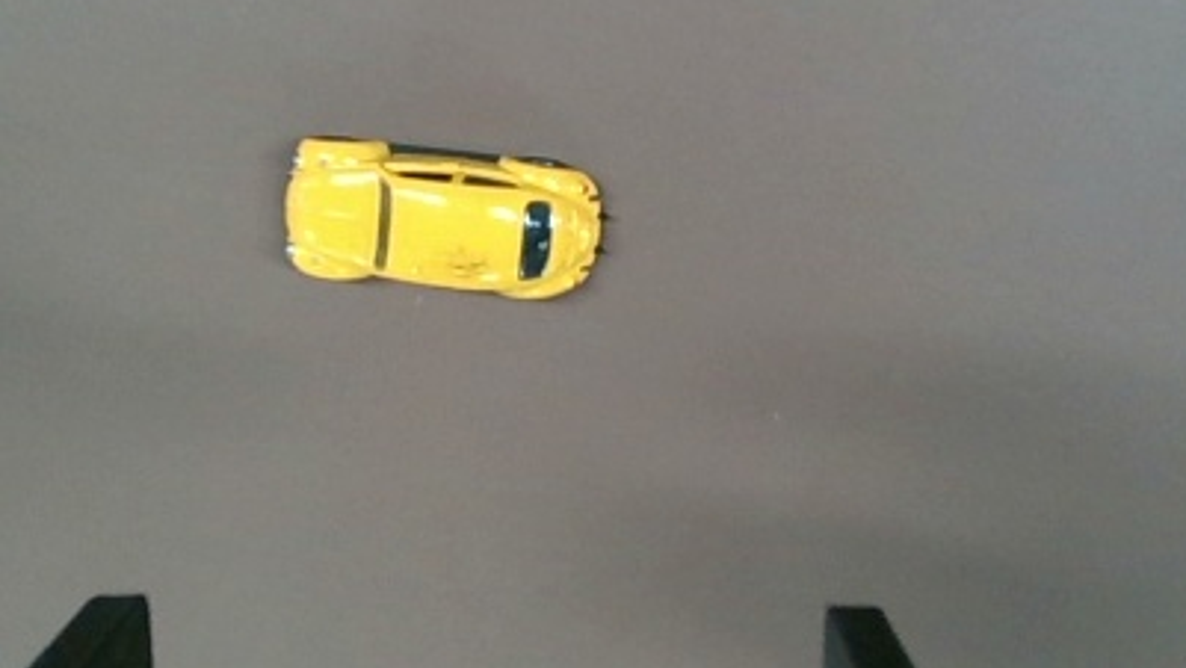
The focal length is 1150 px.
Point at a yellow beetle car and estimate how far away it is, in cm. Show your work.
Position in the image: (418, 214)
Opposite edges: (289, 203), (598, 233)
Size in the image = sqrt((598 - 289)^2 + (233 - 203)^2) = 310 px
Real size ≈ 10.4 cm
Distance = focal length * real size / size in the image = 1150 * 10.4 / 310 = 38.6 cm
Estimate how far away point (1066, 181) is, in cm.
38.8
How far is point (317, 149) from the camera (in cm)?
38.4
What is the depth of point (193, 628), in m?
0.431
